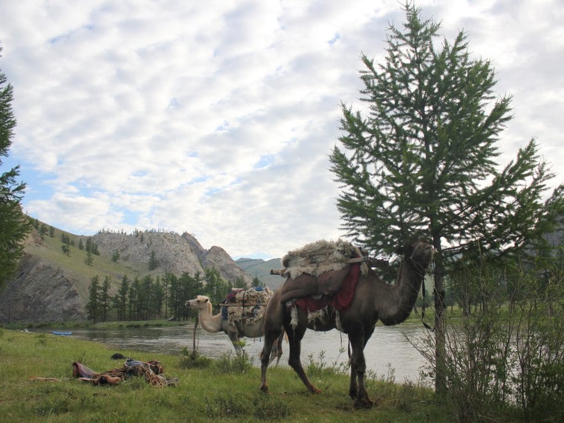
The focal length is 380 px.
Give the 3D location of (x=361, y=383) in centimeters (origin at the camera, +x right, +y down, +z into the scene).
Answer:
(155, 335, 736)

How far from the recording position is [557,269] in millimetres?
6357

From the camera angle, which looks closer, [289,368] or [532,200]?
[532,200]

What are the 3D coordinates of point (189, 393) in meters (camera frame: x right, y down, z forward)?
(-1.84, 3.61, 7.45)

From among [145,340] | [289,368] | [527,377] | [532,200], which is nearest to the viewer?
[527,377]

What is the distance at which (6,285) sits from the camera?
13426 millimetres

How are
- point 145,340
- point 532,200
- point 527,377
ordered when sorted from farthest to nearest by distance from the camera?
1. point 145,340
2. point 532,200
3. point 527,377

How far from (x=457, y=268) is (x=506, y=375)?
291 centimetres

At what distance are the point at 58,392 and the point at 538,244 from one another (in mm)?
9652

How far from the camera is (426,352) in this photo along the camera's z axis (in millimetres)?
6154

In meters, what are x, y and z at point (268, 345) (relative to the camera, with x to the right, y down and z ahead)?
(-0.32, 3.13, 8.82)

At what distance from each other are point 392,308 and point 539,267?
309cm

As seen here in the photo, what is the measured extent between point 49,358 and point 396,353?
62.1ft

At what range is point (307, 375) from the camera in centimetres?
1183

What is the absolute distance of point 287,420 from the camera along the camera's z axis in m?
6.45

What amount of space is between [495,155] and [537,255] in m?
2.23

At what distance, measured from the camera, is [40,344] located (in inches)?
783

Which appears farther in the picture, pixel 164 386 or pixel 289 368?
pixel 289 368

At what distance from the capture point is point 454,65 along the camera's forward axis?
8.95 metres

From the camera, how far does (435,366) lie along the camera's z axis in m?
6.09

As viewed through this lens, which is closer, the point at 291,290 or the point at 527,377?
the point at 527,377

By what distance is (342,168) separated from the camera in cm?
872

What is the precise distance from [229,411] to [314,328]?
263 centimetres
